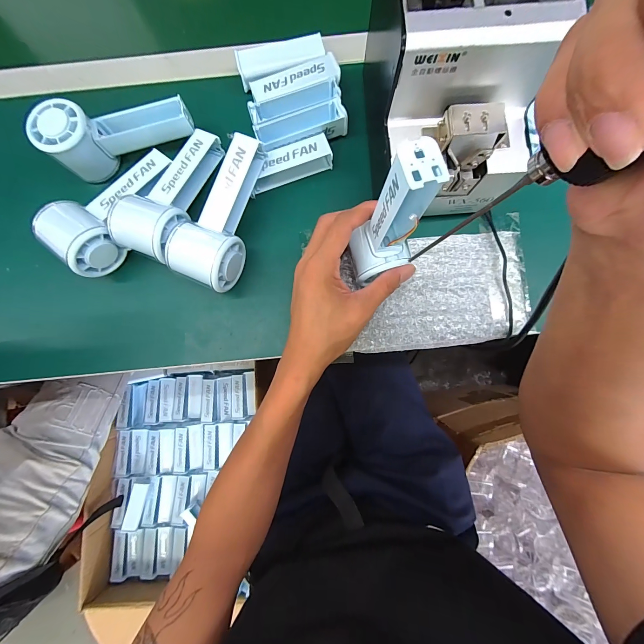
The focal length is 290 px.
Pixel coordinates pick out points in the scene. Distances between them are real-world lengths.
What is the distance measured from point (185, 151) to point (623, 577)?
1.637 ft

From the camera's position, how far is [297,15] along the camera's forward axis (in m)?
0.974

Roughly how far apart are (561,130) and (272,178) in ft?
0.970

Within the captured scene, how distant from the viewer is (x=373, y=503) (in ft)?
1.253

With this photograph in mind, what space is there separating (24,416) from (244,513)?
508mm

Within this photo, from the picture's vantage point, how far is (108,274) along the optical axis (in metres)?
0.322

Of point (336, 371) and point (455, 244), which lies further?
point (336, 371)

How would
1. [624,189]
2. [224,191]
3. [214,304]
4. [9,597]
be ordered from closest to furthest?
[624,189]
[224,191]
[214,304]
[9,597]

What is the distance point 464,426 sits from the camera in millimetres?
585

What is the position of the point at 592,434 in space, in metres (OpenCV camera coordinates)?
(0.192, 0.080, 0.207)

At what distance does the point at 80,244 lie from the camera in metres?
0.278

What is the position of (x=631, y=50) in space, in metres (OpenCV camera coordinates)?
(0.078, -0.069, 0.074)

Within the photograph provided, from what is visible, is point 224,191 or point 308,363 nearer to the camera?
point 308,363

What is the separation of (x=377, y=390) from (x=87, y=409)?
1.713 ft

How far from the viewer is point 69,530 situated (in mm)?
540

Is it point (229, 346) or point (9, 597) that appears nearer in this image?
point (229, 346)

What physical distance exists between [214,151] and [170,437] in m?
0.622

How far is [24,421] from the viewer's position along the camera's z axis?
51.8 centimetres

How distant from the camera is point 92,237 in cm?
28.3

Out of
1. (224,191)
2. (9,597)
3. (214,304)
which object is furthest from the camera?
(9,597)

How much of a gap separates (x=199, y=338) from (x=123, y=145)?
0.236 meters

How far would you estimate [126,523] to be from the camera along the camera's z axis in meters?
0.638

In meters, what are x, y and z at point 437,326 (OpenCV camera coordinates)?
(0.122, 0.005, 0.309)
